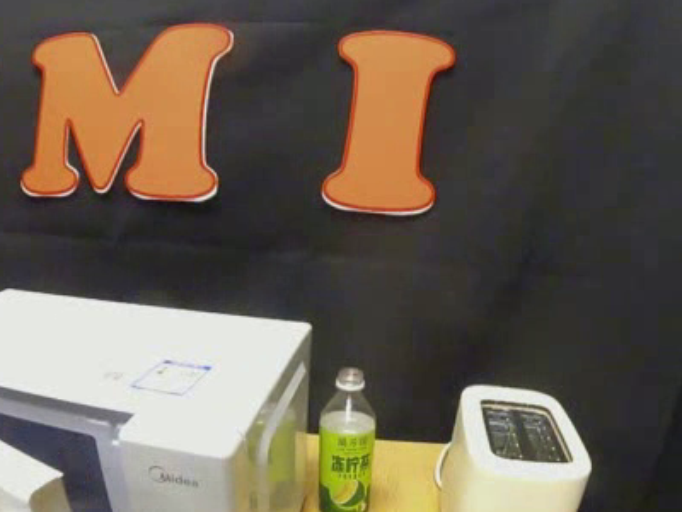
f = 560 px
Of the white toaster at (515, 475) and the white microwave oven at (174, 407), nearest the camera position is the white microwave oven.
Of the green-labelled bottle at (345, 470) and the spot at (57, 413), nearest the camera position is the spot at (57, 413).
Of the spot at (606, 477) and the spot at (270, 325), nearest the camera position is the spot at (270, 325).
